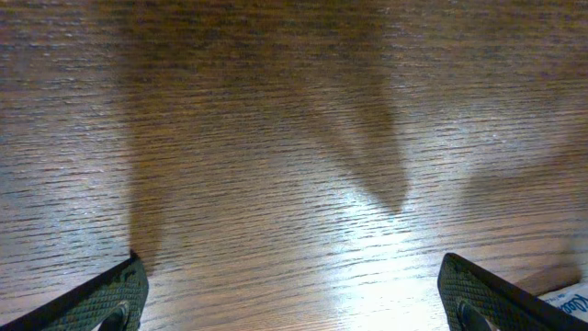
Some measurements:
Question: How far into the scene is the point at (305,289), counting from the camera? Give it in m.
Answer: Somewhere near 0.119 m.

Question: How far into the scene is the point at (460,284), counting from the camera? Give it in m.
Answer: Somewhere near 0.083 m.

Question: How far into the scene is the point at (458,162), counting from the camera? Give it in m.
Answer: Somewhere near 0.097 m.

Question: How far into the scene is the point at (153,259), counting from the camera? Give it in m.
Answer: Somewhere near 0.096 m.

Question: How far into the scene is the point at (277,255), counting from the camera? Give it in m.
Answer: Somewhere near 0.105 m.

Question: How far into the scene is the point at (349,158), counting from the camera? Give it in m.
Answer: Somewhere near 0.088 m.

